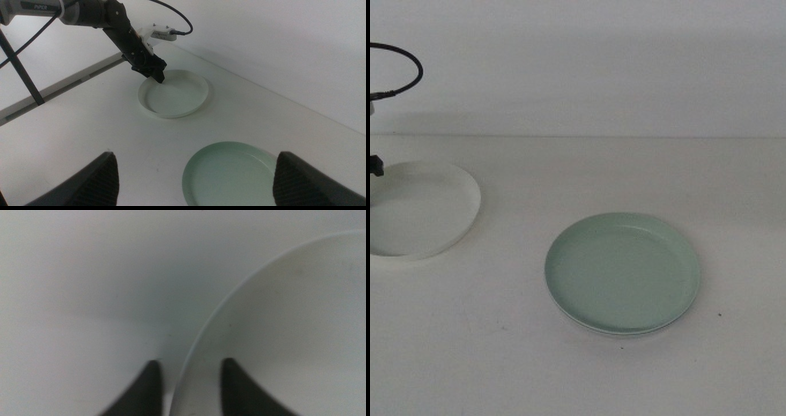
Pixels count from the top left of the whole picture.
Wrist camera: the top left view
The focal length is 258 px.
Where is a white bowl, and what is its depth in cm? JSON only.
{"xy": [174, 94], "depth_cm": 68.2}
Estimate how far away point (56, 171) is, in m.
0.519
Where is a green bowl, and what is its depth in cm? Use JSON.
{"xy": [232, 171], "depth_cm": 50.3}
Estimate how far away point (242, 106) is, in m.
0.643
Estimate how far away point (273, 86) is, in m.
0.658
